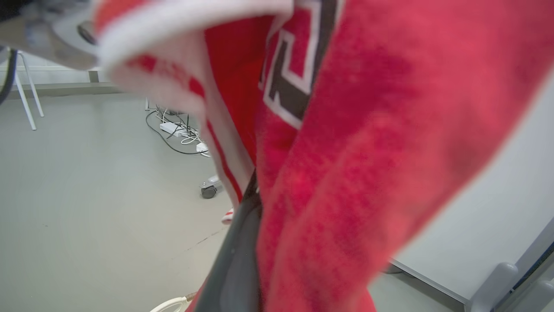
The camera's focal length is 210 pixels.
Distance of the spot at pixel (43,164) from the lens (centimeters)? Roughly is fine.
Approximately 98 cm.
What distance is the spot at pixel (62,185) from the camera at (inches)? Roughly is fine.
That's 34 in.
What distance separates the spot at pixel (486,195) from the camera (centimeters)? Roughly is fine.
About 48 cm from the camera.
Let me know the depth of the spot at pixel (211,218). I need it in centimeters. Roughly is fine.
83 cm, roughly.
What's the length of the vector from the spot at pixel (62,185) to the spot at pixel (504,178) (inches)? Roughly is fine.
It's about 59 in.
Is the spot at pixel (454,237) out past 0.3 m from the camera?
yes
